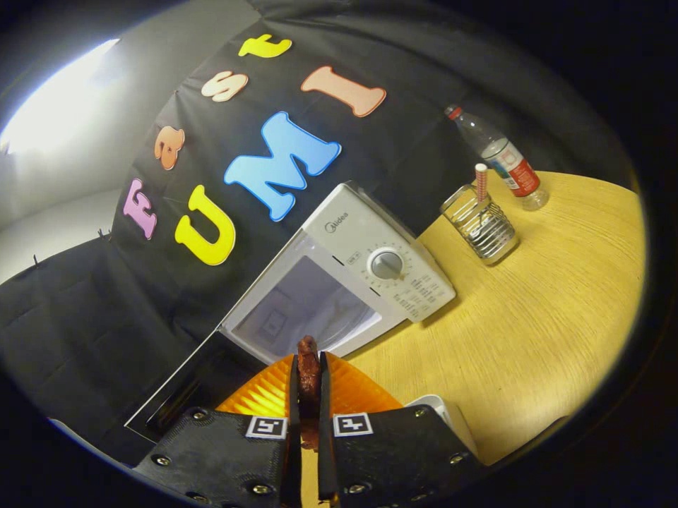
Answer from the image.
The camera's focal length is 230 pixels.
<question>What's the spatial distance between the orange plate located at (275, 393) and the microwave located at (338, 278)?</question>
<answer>21.4 centimeters.</answer>
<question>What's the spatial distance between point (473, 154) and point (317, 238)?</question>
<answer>62.3 centimeters.</answer>
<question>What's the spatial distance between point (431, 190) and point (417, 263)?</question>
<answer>44.8 centimeters.</answer>
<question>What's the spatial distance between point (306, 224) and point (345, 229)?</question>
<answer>4.7 centimeters.</answer>
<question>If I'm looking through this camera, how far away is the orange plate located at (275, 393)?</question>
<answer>8.4 centimeters.</answer>
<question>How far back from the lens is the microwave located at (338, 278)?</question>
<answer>29.2 centimeters.</answer>
